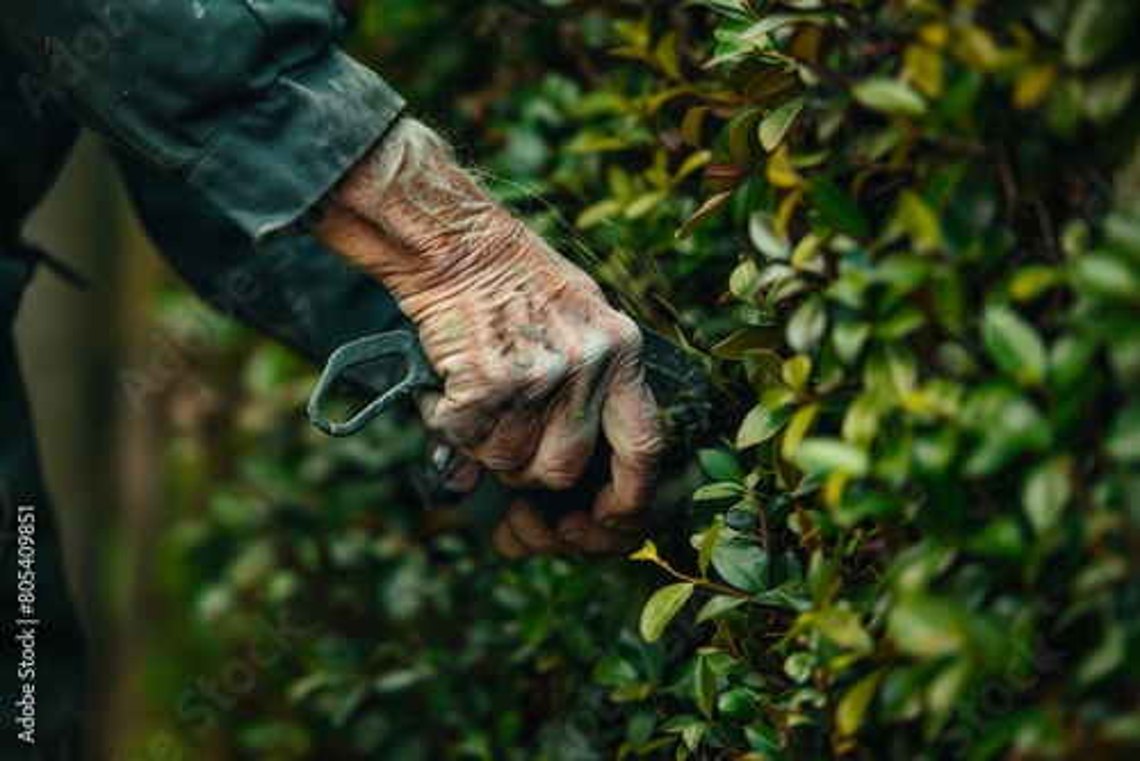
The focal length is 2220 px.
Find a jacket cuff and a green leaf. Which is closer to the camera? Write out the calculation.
Jacket cuff: pixel (295, 142), depth ≈ 80.9 cm
Green leaf: pixel (1013, 345), depth ≈ 64.0 cm
Compare the depths: 64.0 < 80.9
Closer to the camera: green leaf
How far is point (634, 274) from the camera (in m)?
0.902
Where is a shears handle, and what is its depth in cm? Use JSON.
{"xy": [363, 356], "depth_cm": 82.1}
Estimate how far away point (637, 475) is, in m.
0.836
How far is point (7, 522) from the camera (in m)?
0.991
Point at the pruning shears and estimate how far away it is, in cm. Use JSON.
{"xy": [404, 345], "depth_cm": 83.1}
